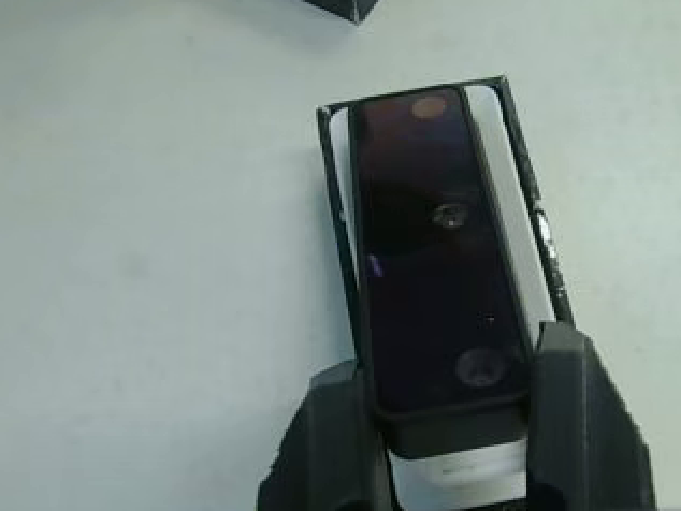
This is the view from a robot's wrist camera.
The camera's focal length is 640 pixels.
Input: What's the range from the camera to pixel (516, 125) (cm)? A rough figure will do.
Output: 16
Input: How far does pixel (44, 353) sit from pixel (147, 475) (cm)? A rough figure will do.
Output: 4
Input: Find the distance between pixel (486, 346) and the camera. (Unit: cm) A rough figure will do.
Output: 11
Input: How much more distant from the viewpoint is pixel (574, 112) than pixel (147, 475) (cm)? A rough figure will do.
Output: 3
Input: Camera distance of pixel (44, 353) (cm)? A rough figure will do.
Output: 18
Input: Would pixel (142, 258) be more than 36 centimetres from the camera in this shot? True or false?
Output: False
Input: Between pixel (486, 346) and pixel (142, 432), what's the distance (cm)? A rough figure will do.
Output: 9
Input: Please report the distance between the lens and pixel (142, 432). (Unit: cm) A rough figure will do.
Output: 16
